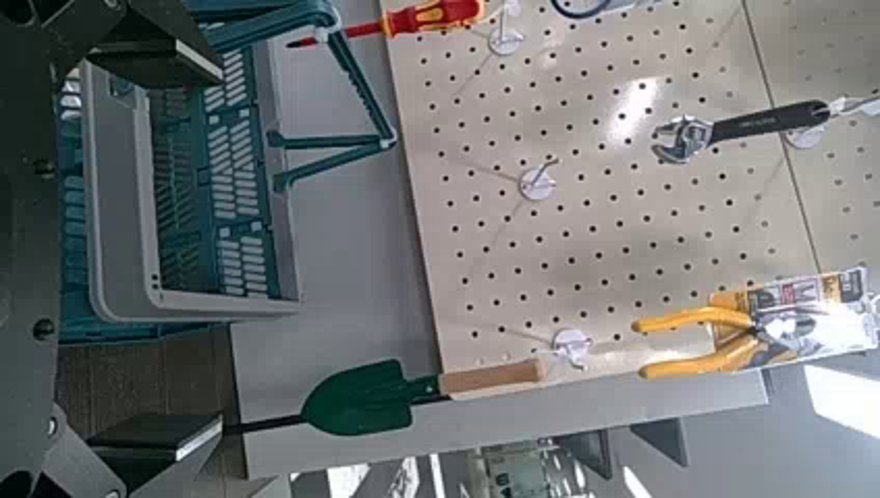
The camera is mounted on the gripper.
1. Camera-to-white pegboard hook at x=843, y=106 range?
38.7 cm
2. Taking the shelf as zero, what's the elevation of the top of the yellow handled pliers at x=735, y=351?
13.2 cm
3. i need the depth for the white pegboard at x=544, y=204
48.9 cm
